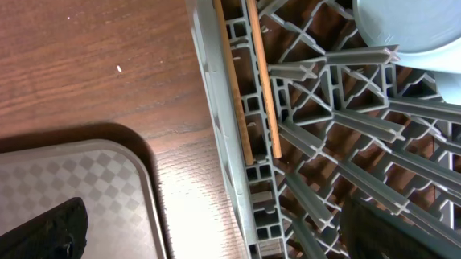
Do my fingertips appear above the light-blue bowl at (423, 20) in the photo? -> no
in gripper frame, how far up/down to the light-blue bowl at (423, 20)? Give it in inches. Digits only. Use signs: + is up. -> +2.5
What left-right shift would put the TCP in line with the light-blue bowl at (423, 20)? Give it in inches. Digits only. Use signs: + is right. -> +5.0
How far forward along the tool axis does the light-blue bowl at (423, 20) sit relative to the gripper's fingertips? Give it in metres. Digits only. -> 0.095
